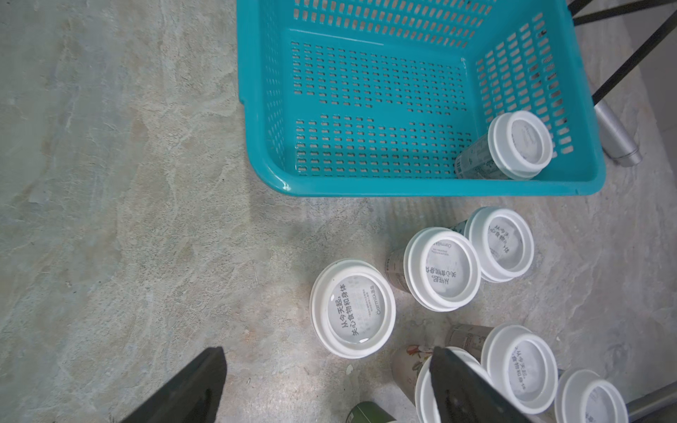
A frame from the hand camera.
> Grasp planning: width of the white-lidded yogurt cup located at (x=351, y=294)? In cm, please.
About 6.8 centimetres.
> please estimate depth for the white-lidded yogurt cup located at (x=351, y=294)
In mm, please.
About 186 millimetres.
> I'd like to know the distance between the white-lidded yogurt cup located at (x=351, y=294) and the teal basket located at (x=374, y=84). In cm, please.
About 25.3 centimetres.
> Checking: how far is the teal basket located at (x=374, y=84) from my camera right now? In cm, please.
About 30.6 centimetres.
